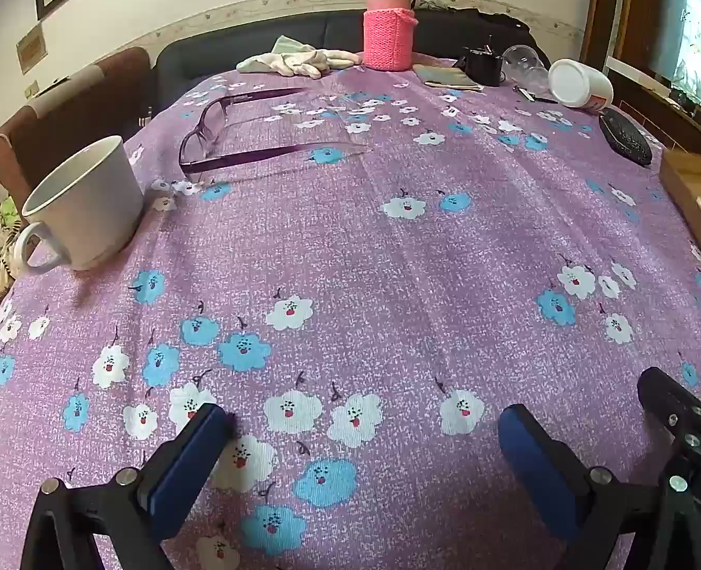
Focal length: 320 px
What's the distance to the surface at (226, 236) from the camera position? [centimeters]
18.0 centimeters
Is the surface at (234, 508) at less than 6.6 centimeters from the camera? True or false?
false
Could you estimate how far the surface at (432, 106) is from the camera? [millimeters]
303 millimeters
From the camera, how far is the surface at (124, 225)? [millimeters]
172 millimeters
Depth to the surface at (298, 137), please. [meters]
0.258 meters
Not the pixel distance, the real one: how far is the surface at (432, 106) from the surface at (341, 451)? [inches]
13.2 inches
